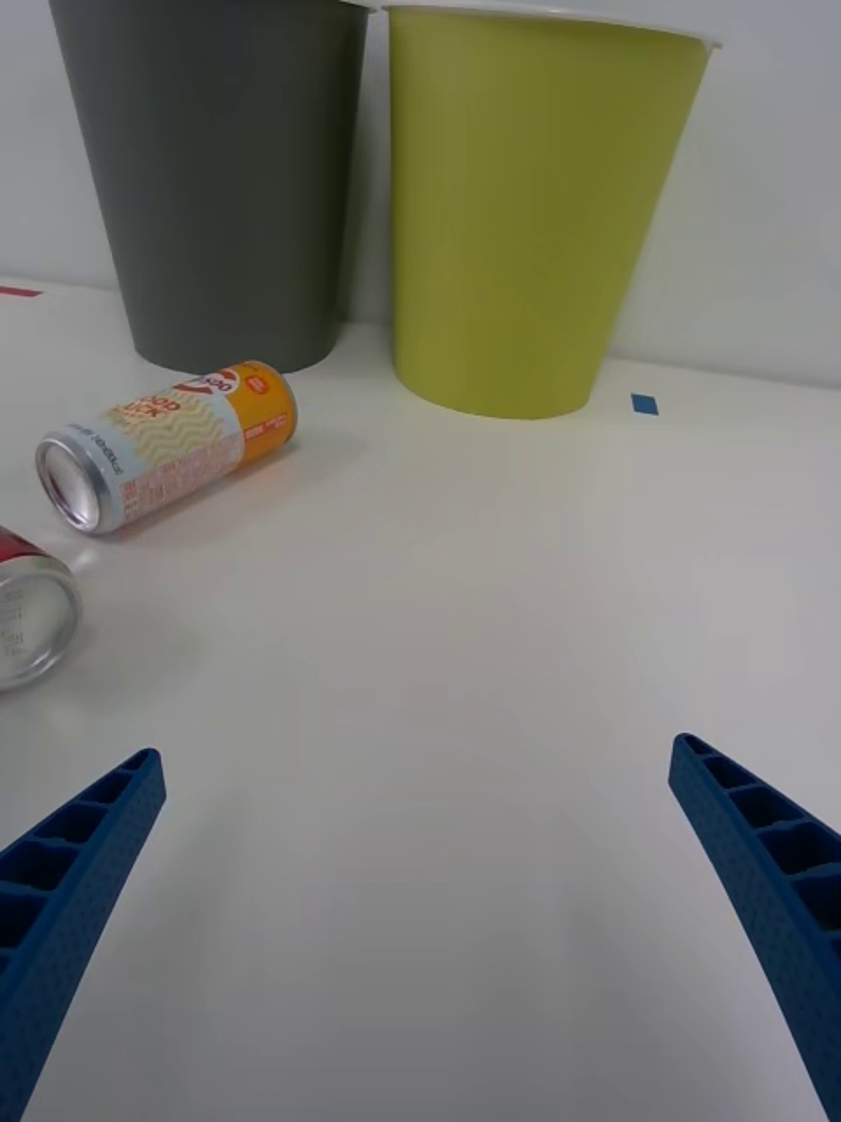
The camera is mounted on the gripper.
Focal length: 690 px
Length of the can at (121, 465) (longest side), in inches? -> My estimate is 5.4 inches.
